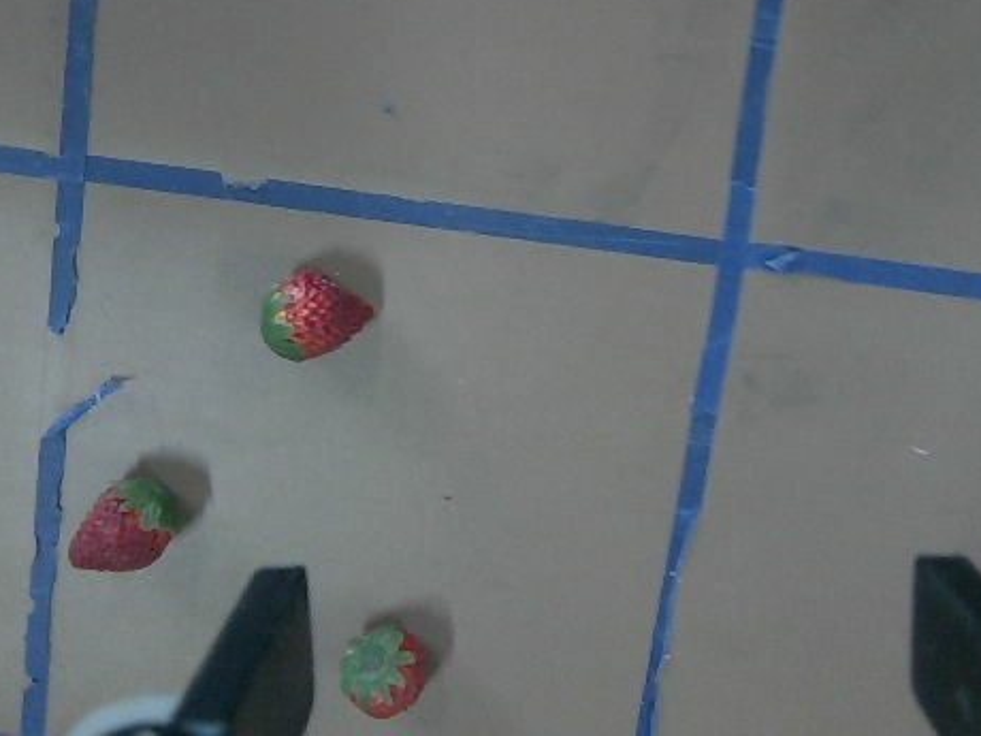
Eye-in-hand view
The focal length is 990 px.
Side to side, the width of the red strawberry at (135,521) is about 0.030 metres.
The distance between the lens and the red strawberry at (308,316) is 0.341 metres.
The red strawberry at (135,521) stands 0.028 metres high.
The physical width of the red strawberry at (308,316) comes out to 0.030 metres.
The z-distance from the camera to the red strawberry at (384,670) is 0.371 metres.
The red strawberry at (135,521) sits 0.354 metres from the camera.
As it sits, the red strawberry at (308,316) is 0.030 metres tall.
